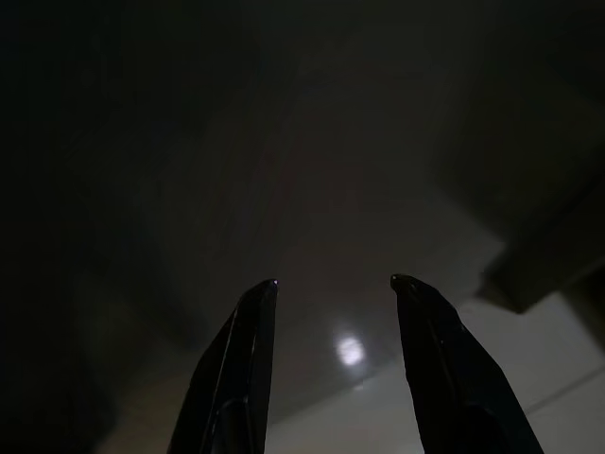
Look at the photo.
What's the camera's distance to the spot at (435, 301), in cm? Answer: 9.3
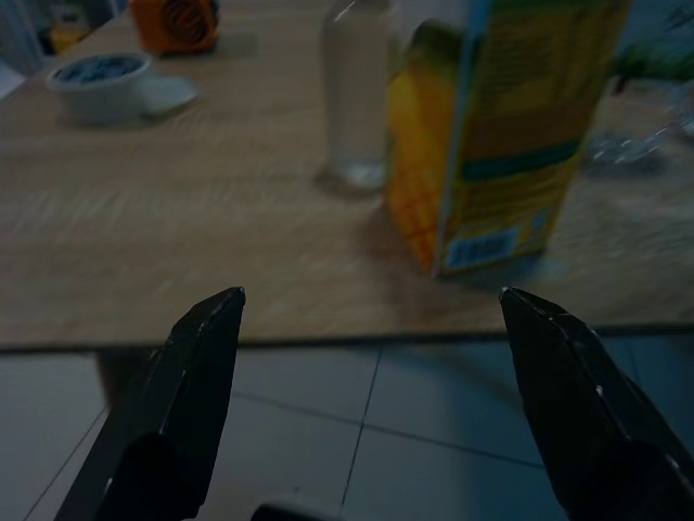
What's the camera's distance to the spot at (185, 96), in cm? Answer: 39.4
